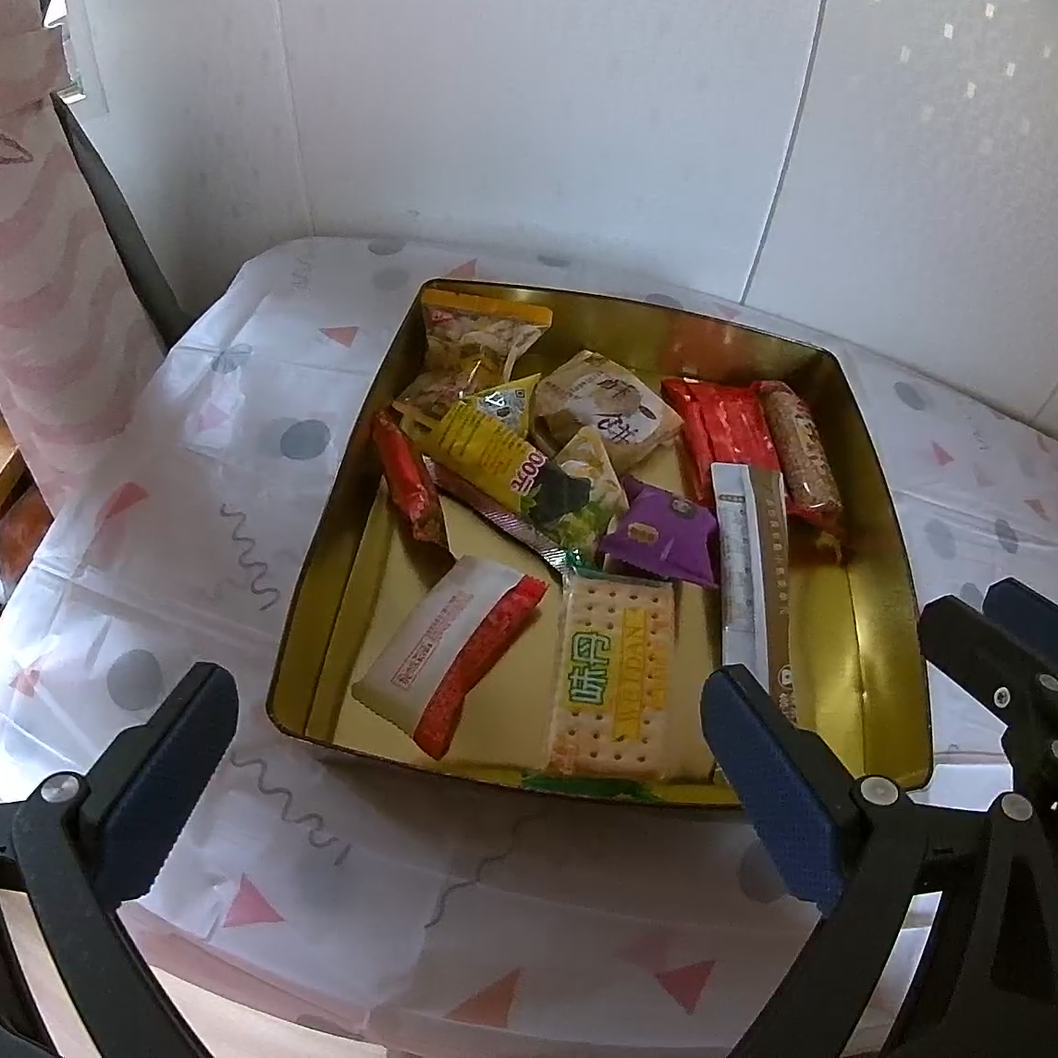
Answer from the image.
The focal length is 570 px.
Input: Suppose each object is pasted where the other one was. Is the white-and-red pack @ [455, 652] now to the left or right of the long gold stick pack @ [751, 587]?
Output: right
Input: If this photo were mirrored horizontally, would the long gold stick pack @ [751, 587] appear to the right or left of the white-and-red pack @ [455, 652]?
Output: left
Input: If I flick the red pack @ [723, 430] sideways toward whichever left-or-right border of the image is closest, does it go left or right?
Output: right
